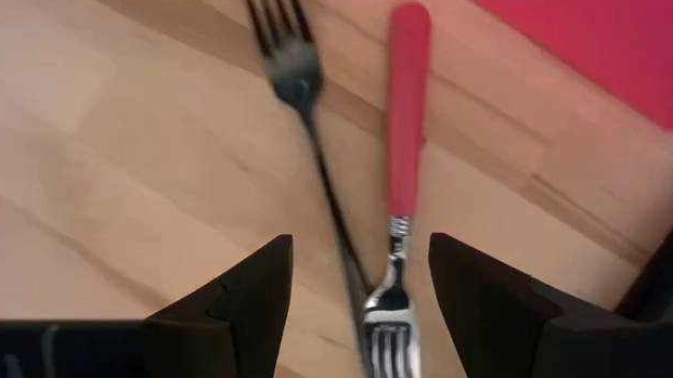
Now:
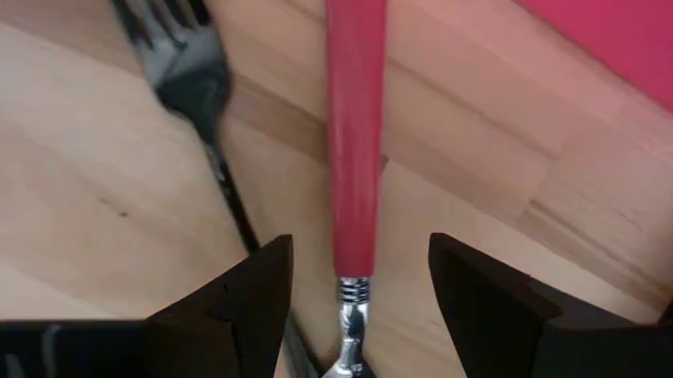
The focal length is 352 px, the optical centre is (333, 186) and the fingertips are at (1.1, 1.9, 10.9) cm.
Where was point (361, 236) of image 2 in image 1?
[407, 189]
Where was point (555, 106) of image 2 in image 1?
[550, 105]
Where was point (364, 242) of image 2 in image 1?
[409, 194]
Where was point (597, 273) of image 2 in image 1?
[587, 234]
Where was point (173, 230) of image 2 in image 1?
[278, 183]
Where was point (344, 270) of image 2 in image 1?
[394, 212]
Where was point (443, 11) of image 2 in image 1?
[470, 39]
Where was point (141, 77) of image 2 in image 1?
[264, 78]
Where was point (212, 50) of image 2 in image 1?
[310, 60]
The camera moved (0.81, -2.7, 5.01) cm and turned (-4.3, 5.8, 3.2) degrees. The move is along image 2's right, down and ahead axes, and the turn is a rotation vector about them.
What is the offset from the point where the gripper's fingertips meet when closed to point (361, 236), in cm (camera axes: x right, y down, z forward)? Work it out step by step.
In image 1: (407, 189)
Lens distortion: small
Corrected for the turn = (407, 189) rotated by (4.3, -5.8, -3.2) degrees = (370, 160)
Disparity in y = 160 − 236 = -76 px
Pixels from centre = 160 − 186 = -26 px
Depth = (focal length × move down − pixels from centre × move ahead) ÷ disparity = (352 × (-2.7) − (-26) × 5.01) ÷ (-76) = (-950.4 − (-130.26)) ÷ (-76) = -820.14 ÷ (-76) = 10.8 cm
Right of the camera = (x − centre x) × depth ÷ focal length = (361 − 333) × 10.8 ÷ 352 = 0.9 cm
Down from the camera = (y − centre y) × depth ÷ focal length = (236 − 186) × 10.8 ÷ 352 = 1.5 cm
From the fingertips = (right, down, depth) − fingertips = (0.9, 1.5, 10.8) − (1.1, 1.9, 10.9) = (-0.2, -0.4, -0.1) cm
Would the fingertips close on that exact spot? yes
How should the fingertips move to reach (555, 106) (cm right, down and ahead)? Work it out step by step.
In image 1: (550, 105)
Lens distortion: small
Corrected for the turn = (550, 105) rotated by (4.3, -5.8, -3.2) degrees = (502, 71)
Disparity in x = 502 − 555 = -53 px
Pixels from centre = 502 − 333 = 169 px
Depth = (focal length × move right − pixels from centre × move ahead) ÷ disparity = (352 × 0.81 − 169 × 5.01) ÷ (-53) = (285.12 − 846.69) ÷ (-53) = -561.57 ÷ (-53) = 10.6 cm
Right of the camera = (x − centre x) × depth ÷ focal length = (555 − 333) × 10.6 ÷ 352 = 6.7 cm
Down from the camera = (y − centre y) × depth ÷ focal length = (106 − 186) × 10.6 ÷ 352 = -2.4 cm
From the fingertips = (right, down, depth) − fingertips = (6.7, -2.4, 10.6) − (1.1, 1.9, 10.9) = (5.6, -4.3, -0.3) cm
Would the fingertips close on that exact spot? no
